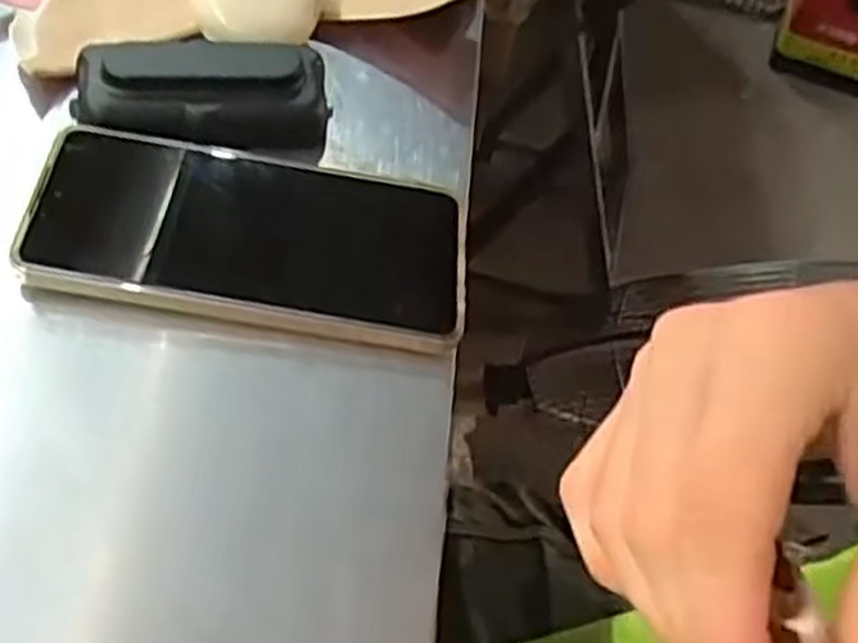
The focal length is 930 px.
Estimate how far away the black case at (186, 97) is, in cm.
39.0
